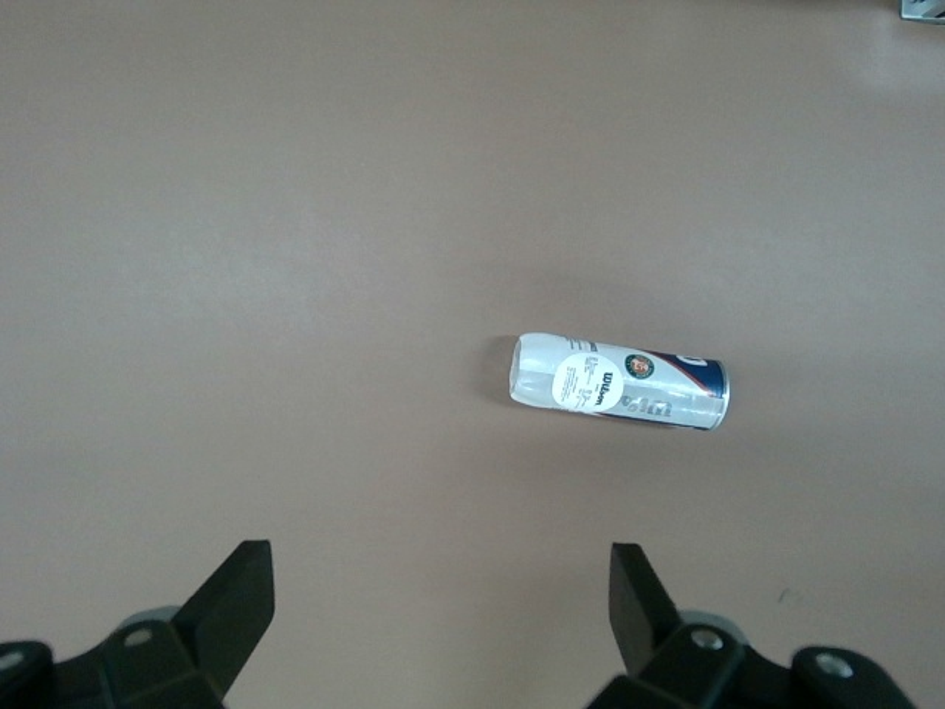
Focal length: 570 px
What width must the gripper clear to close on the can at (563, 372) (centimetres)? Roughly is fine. About 7 cm.
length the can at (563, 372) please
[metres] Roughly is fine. Around 0.22 m, longest side.
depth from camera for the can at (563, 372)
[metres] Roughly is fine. The can at (563, 372) sits about 0.55 m away.
